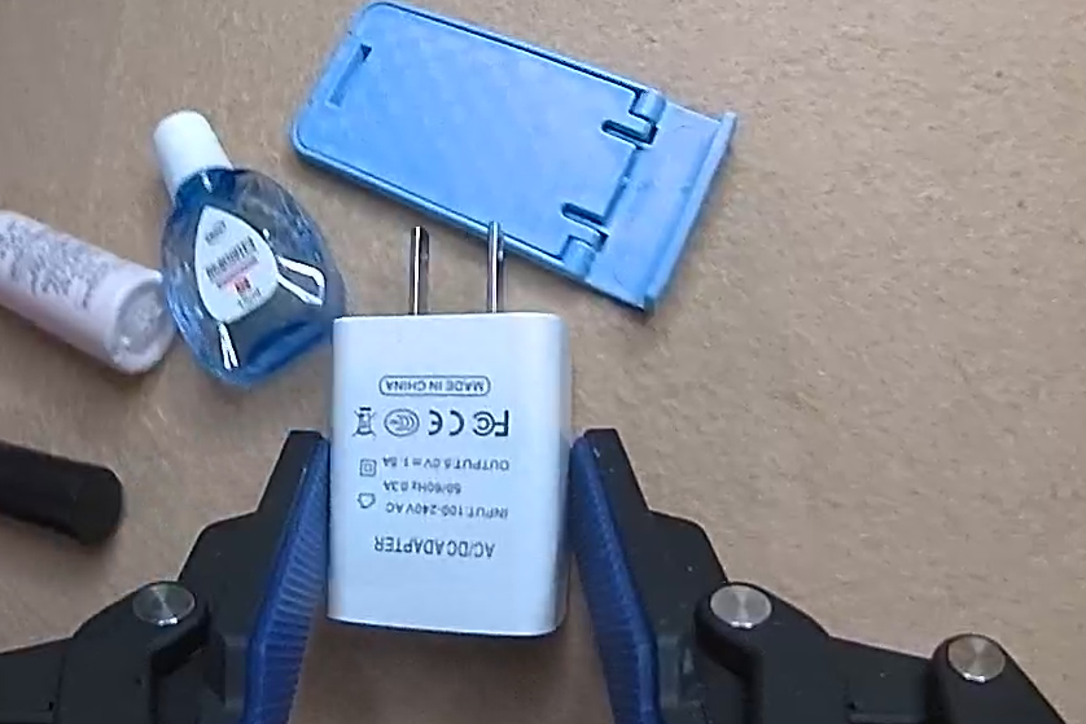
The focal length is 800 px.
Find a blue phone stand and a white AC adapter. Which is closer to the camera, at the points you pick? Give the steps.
Blue phone stand: at (512, 148), depth: about 14.1 cm
White AC adapter: at (450, 472), depth: about 11.0 cm
Depths: 11.0 < 14.1
Closer to the camera: white AC adapter
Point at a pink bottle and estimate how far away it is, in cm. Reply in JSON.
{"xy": [52, 284], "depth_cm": 14.1}
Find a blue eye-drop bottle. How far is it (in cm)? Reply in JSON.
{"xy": [240, 277], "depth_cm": 13.4}
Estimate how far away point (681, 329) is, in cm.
12.9
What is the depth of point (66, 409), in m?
0.156
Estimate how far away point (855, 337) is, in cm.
12.0
